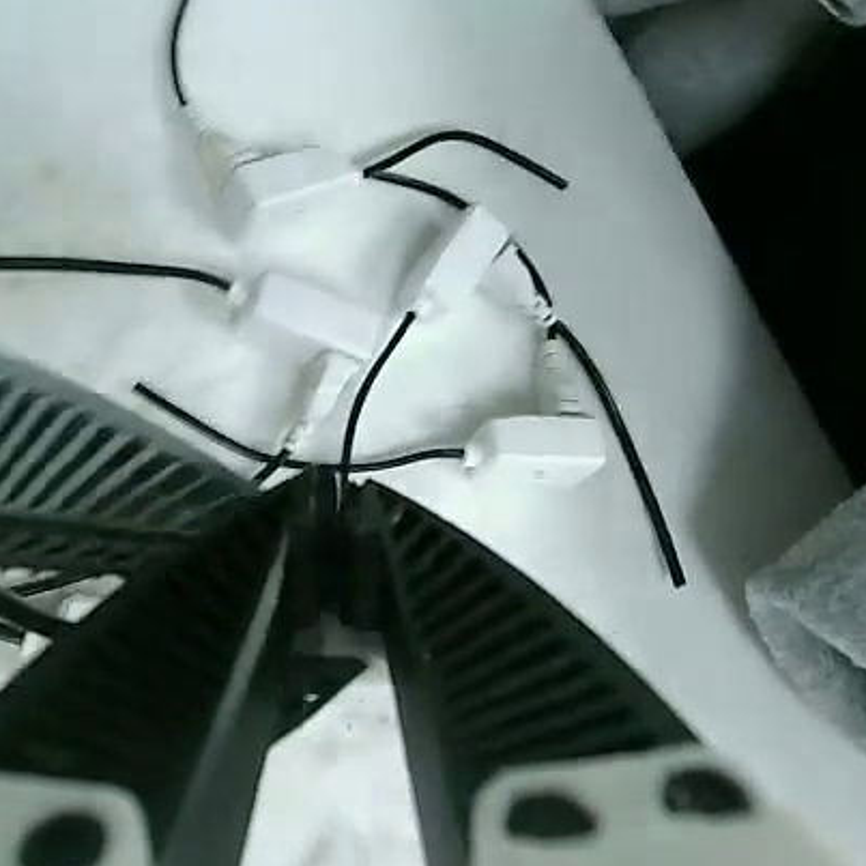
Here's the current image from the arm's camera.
the white plug near x=450, y=271 real-world length = 0.05 m.
the white plug near x=450, y=271 - width = 0.02 m.
